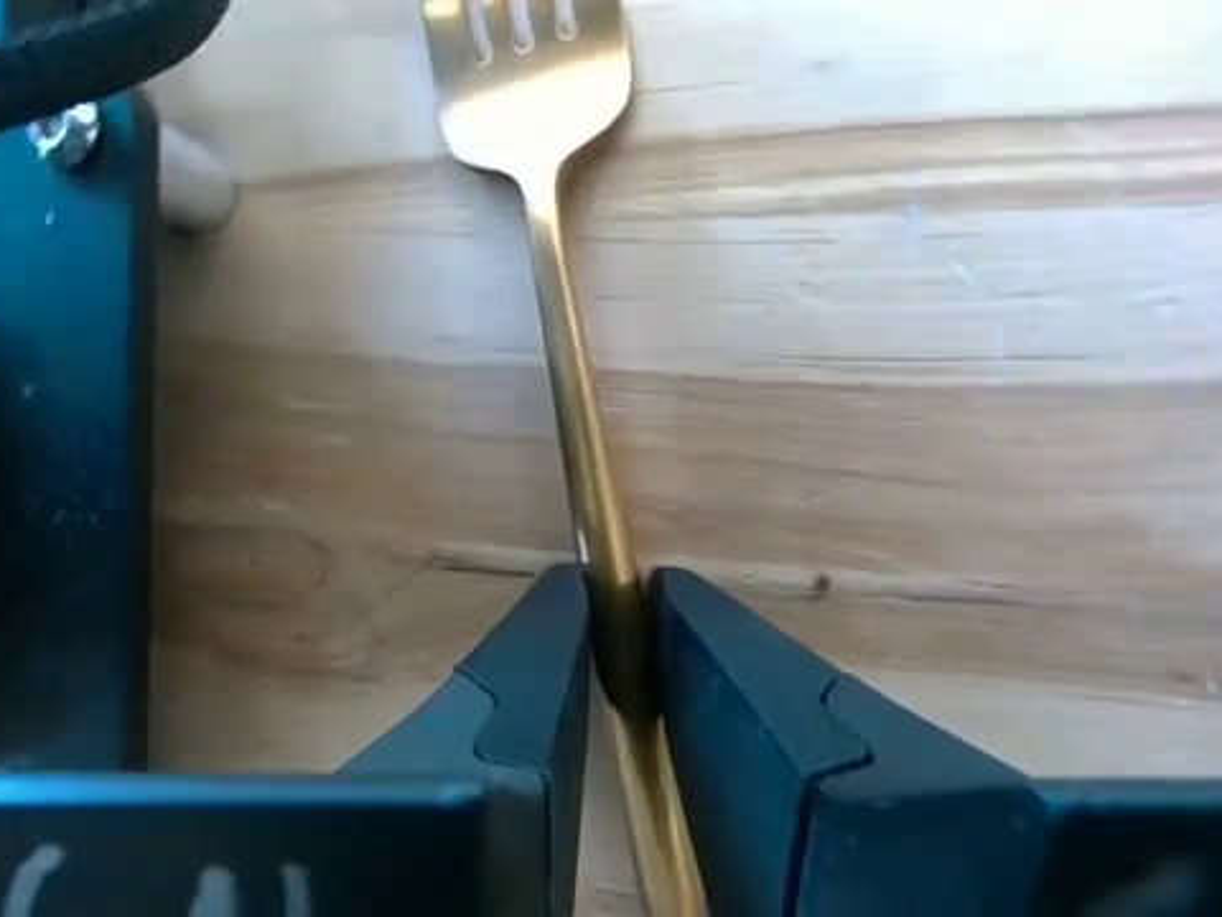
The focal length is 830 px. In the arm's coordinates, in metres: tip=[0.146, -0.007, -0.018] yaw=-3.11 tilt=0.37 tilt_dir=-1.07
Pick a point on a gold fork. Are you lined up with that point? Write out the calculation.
Gold fork: at (568, 332)
Going straight down, the gripper lands at: (637, 608)
Gap right in the image ≈ -0.010 m
Gap up in the image ≈ 0.037 m
Image right, in the arm's axes = (cos(yaw), sin(yaw)) = (cos(-3.11), sin(-3.11)) = (-1.000, -0.032)
Image up, in the arm's axes = (-sin(yaw), cos(yaw)) = (0.032, -1.000)
Move = gap right × image right + gap up × image up = -0.010 × (-1.000, -0.032) + 0.037 × (0.032, -1.000) = (0.011, -0.037) m
New position = tip + move = (0.146, -0.007) + (0.011, -0.037) = (0.157, -0.044) m
Distance to move = √(0.011² + (-0.037)²) = 0.039 m
Lined up (within 0.02 m)? 0.039 ≥ 0.02, so no
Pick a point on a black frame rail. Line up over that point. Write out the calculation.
Black frame rail: at (21, 436)
Going straight down, the gripper lands at: (637, 608)
Gap right in the image ≈ -0.077 m
Gap up in the image ≈ 0.023 m
Image right, in the arm's axes = (cos(yaw), sin(yaw)) = (cos(-3.11), sin(-3.11)) = (-1.000, -0.032)
Image up, in the arm's axes = (-sin(yaw), cos(yaw)) = (0.032, -1.000)
Move = gap right × image right + gap up × image up = -0.077 × (-1.000, -0.032) + 0.023 × (0.032, -1.000) = (0.078, -0.021) m
New position = tip + move = (0.146, -0.007) + (0.078, -0.021) = (0.224, -0.028) m
Distance to move = √(0.078² + (-0.021)²) = 0.081 m
Lined up before the move (within 0.02 m)? 0.081 ≥ 0.02, so no
